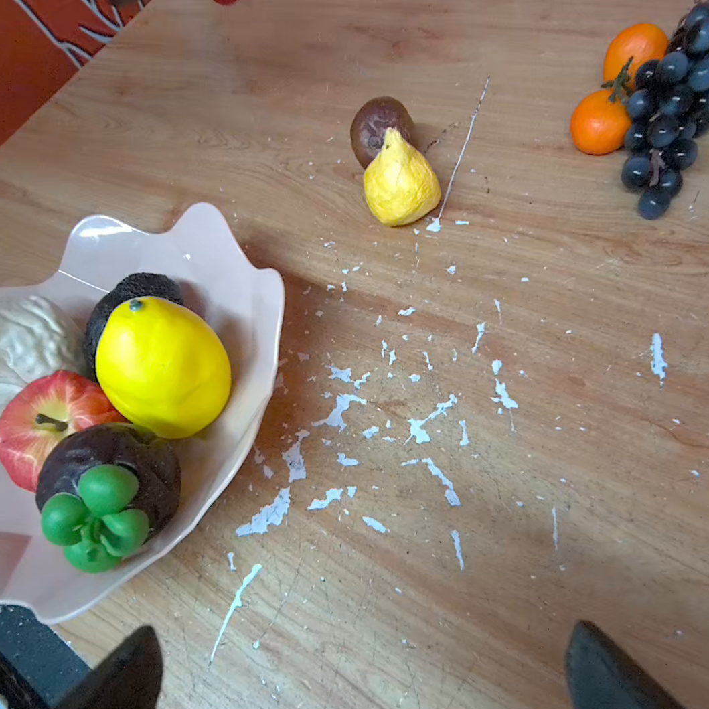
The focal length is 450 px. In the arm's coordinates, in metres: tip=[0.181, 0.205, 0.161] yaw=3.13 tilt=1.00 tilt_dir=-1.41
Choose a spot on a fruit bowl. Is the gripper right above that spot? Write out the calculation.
Fruit bowl: at (100, 229)
Going straight down, the gripper lands at: (440, 651)
Error right in the image: about -0.215 m
Error up in the image: about 0.256 m
Image right, in the arm's axes = (cos(yaw), sin(yaw)) = (cos(3.13), sin(3.13)) = (-1.000, 0.012)
Image up, in the arm's axes = (-sin(yaw), cos(yaw)) = (-0.012, -1.000)
Move = error right * image right + error up * image up = -0.215 * (-1.000, 0.012) + 0.256 * (-0.012, -1.000) = (0.212, -0.259) m
Target = tip + move = (0.181, 0.205) + (0.212, -0.259) = (0.393, -0.054) m
Distance to move = sqrt(0.212^2 + (-0.259)^2) = 0.335 m
Lined up (within 0.02 m)? 0.335 >= 0.02, so no
